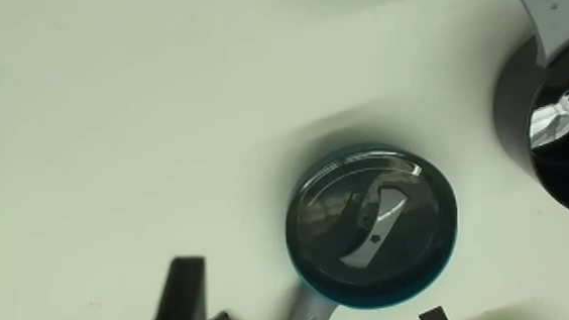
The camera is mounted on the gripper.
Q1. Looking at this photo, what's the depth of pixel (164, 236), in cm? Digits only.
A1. 51.7

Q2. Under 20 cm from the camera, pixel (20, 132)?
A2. no

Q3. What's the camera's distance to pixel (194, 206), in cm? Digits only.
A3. 51.1

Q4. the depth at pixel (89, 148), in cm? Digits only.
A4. 49.6

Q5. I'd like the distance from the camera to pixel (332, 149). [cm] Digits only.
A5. 50.5

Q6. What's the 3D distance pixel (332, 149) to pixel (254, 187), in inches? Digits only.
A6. 2.3

